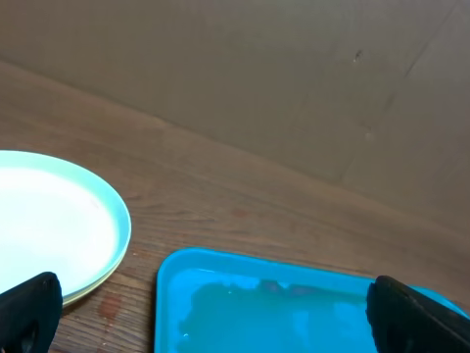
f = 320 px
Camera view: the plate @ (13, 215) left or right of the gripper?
Left
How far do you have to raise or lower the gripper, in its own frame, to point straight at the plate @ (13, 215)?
Down by 0.085 m
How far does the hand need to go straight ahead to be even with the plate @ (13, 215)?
0.172 m
